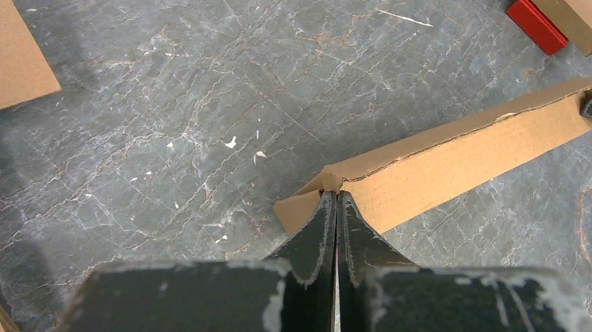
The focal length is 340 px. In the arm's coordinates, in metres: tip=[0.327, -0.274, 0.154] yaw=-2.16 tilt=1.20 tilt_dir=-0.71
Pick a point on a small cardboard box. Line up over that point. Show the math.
Small cardboard box: pixel (28, 82)
Going straight down, the gripper lands at: (287, 228)
Gap right in the picture ≈ -0.165 m
Gap up in the picture ≈ 0.076 m
Picture right, in the arm's axes = (cos(yaw), sin(yaw)) = (cos(-2.16), sin(-2.16)) = (-0.556, -0.831)
Picture up, in the arm's axes = (-sin(yaw), cos(yaw)) = (0.831, -0.556)
Move = gap right * picture right + gap up * picture up = -0.165 * (-0.556, -0.831) + 0.076 * (0.831, -0.556) = (0.155, 0.095) m
New position = tip + move = (0.327, -0.274) + (0.155, 0.095) = (0.482, -0.179) m
Distance to move = sqrt(0.155^2 + 0.095^2) = 0.182 m
Lined up before the move (within 0.02 m)? 0.182 >= 0.02, so no
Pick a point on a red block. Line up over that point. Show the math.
Red block: pixel (540, 29)
Going straight down, the gripper lands at: (287, 228)
Gap right in the picture ≈ 0.294 m
Gap up in the picture ≈ 0.240 m
Picture right, in the arm's axes = (cos(yaw), sin(yaw)) = (cos(-2.16), sin(-2.16)) = (-0.556, -0.831)
Picture up, in the arm's axes = (-sin(yaw), cos(yaw)) = (0.831, -0.556)
Move = gap right * picture right + gap up * picture up = 0.294 * (-0.556, -0.831) + 0.240 * (0.831, -0.556) = (0.036, -0.378) m
New position = tip + move = (0.327, -0.274) + (0.036, -0.378) = (0.363, -0.652) m
Distance to move = sqrt(0.036^2 + (-0.378)^2) = 0.380 m
Lined up before the move (within 0.02 m)? 0.380 >= 0.02, so no
